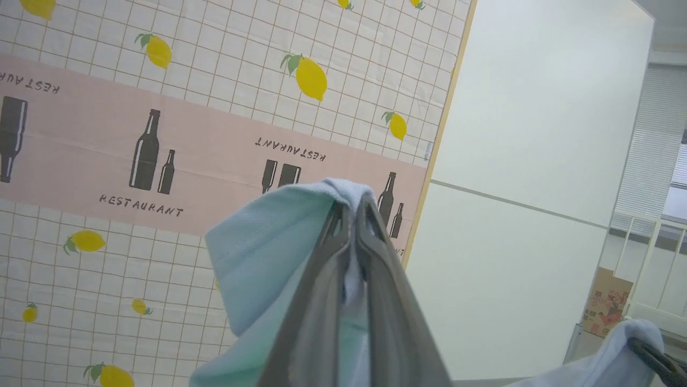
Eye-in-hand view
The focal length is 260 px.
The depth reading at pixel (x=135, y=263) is 620 millimeters.
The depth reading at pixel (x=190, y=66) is 594 millimeters.
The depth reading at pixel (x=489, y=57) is 741 millimeters.
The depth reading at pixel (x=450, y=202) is 869 millimeters.
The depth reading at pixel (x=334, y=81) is 661 millimeters.
